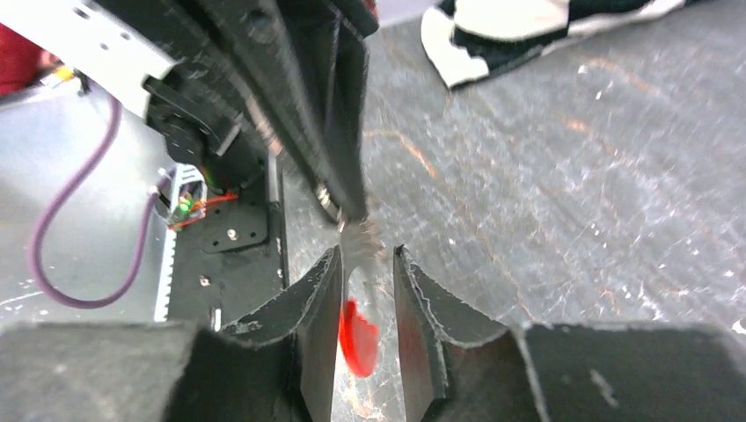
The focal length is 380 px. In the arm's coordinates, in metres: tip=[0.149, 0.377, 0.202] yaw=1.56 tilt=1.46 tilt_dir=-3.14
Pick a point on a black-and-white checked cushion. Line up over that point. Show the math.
Black-and-white checked cushion: at (483, 35)
Where the gripper would land: (399, 360)
Offset right in the image ≈ 0.120 m
Offset up in the image ≈ 0.367 m
Image right, in the arm's axes = (cos(yaw), sin(yaw)) = (cos(1.56), sin(1.56)) = (0.011, 1.000)
Image up, in the arm's axes = (-sin(yaw), cos(yaw)) = (-1.000, 0.011)
Move = offset right · image right + offset up · image up = 0.120 · (0.011, 1.000) + 0.367 · (-1.000, 0.011) = (-0.366, 0.124) m
New position = tip + move = (0.149, 0.377) + (-0.366, 0.124) = (-0.217, 0.501) m
Length of the move = √((-0.366)² + 0.124²) = 0.386 m
Already lined up (within 0.02 m)? 0.386 ≥ 0.02, so no
